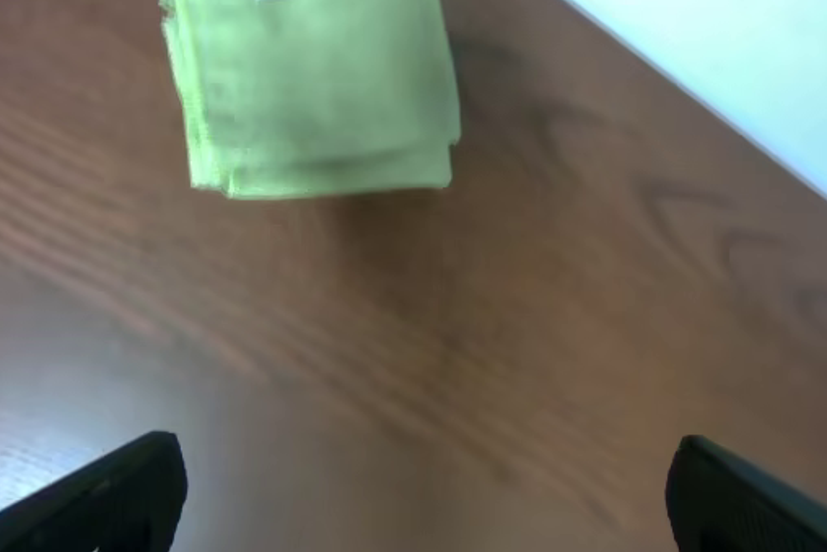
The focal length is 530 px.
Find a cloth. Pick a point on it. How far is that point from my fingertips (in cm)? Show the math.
Where the fingertips would meet: at (415, 460), depth ≈ 9.5 cm
Cloth: at (313, 70), depth ≈ 30.3 cm
Ahead = object depth − fingertip depth = 30.3 − 9.5 = 20.8 cm
Right of the fingertips ≈ -6.1 cm
Down from the fingertips ≈ -15.0 cm
Total distance = √(ahead² + right² + down²) = √(20.8² + (-6.1)² + (-15.0)²) = 26.4 cm
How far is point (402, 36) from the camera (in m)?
0.313
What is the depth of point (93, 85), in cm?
29.2
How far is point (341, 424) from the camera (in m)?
0.327
